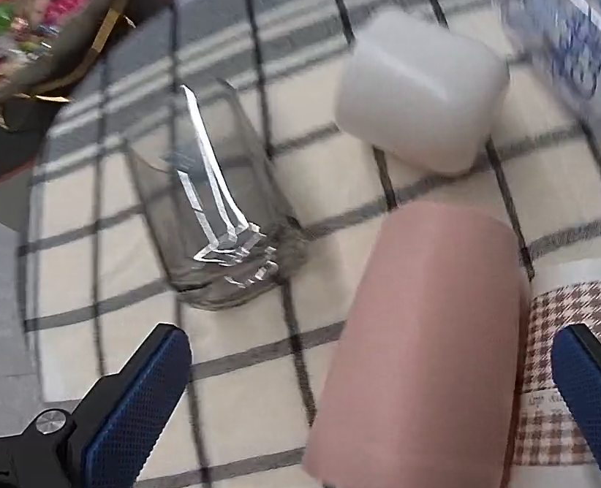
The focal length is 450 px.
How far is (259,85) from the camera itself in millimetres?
271

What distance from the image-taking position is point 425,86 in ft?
0.576

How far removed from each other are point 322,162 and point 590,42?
6.00 inches

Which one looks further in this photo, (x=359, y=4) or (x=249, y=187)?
(x=359, y=4)

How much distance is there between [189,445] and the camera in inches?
8.42

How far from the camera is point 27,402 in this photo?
0.851 meters

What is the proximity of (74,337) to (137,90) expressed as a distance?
175mm

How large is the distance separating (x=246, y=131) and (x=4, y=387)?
3.455 feet

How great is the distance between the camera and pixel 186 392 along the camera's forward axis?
0.223 meters

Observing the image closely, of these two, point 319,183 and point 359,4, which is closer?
point 319,183

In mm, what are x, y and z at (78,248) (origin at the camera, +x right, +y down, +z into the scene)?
(-146, 6, 270)

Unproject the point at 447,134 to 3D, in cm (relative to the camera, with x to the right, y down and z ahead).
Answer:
(6.3, -4.7, 18.2)

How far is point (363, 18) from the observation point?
0.873ft

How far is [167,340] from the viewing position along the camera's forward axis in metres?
0.103

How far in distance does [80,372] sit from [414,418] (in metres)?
0.205

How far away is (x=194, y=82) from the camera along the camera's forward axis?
0.286m

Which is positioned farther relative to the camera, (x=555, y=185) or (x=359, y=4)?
(x=359, y=4)
